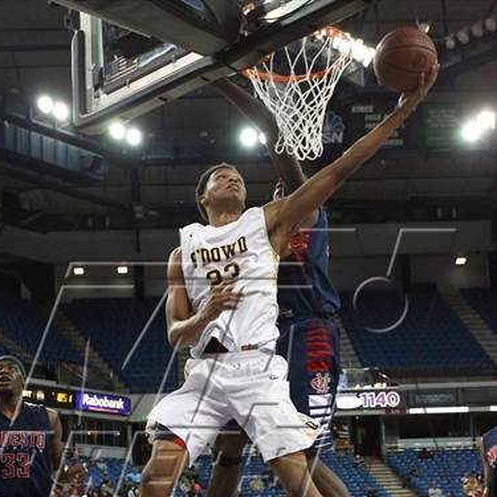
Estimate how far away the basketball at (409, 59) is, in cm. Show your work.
Endpoints: (405, 25), (405, 93)
Physical size ≈ 27.8 cm
Apparent size = 93 − 25 = 68 px
Focal length ≈ 950 px
Depth = focal length × physical size / apparent size = 950 × 27.8 / 68 = 388.4 cm
